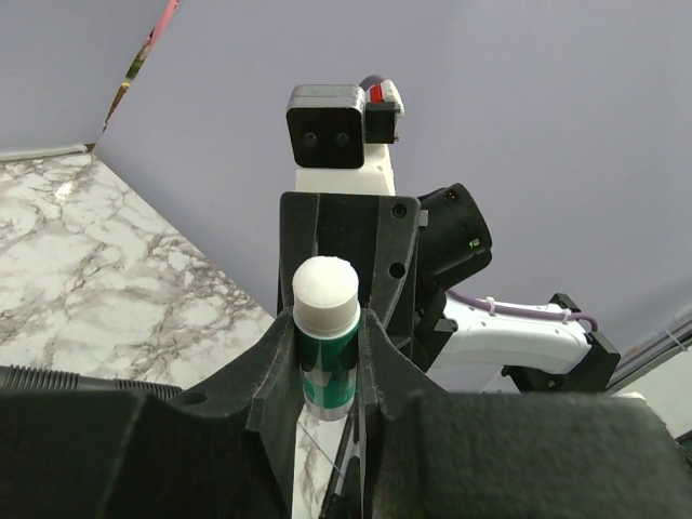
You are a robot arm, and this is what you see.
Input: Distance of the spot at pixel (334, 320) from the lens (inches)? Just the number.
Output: 4.5
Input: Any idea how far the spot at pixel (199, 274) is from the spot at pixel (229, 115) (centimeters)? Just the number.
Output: 30.3
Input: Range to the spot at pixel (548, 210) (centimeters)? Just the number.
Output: 73.3
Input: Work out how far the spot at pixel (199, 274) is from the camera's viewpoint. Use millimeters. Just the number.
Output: 800
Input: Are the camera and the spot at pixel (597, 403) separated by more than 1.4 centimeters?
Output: Yes
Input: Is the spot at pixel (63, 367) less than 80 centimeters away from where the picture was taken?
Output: Yes
